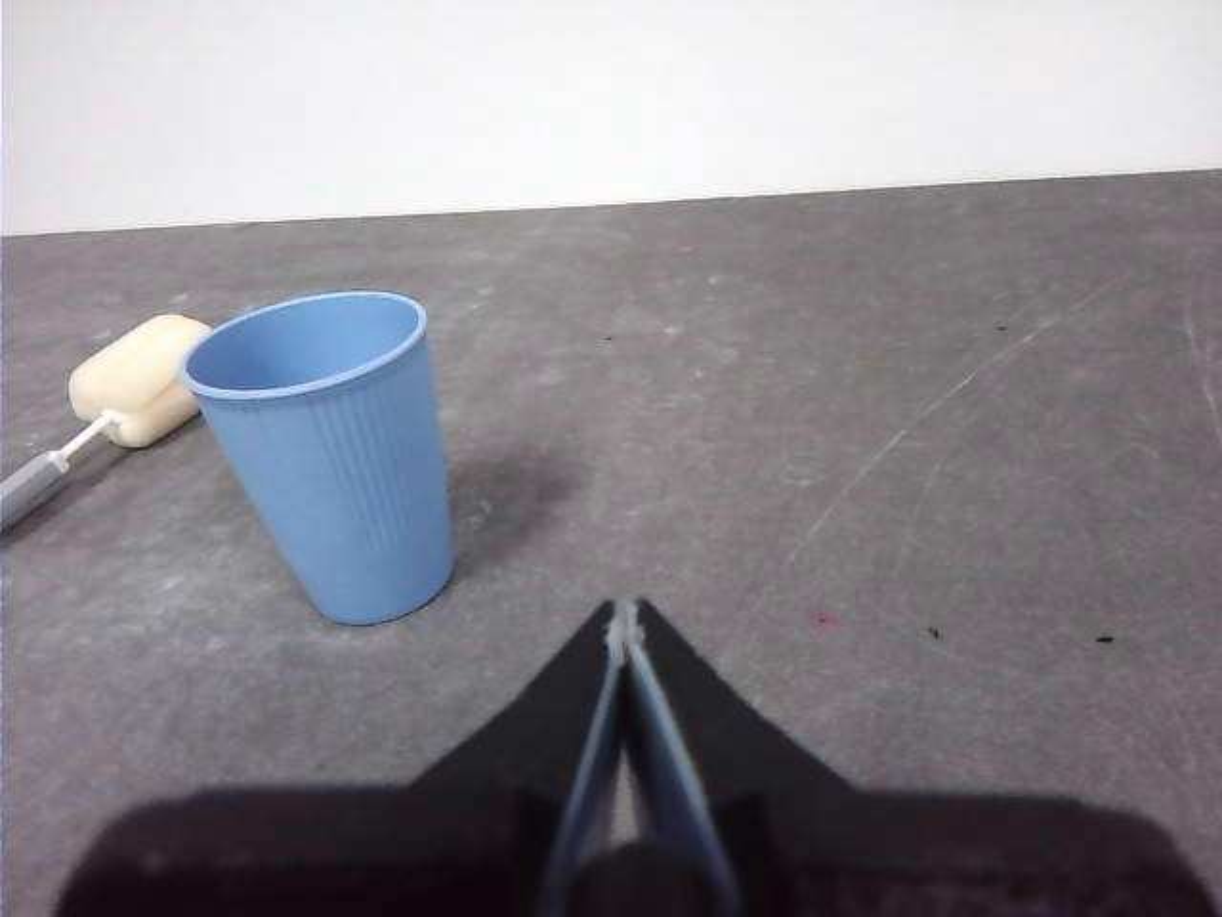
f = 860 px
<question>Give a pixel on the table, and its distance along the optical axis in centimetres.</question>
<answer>(919,478), 36 centimeters</answer>
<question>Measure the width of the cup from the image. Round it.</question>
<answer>~7 centimeters</answer>
